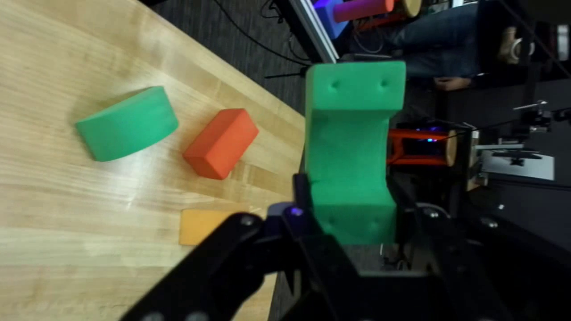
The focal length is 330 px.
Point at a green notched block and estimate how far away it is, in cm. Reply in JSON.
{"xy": [353, 89], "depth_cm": 13.9}
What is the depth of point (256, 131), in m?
0.38
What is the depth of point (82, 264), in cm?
27.2
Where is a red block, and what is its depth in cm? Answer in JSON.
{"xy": [213, 154], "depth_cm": 32.6}
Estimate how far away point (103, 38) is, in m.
0.27
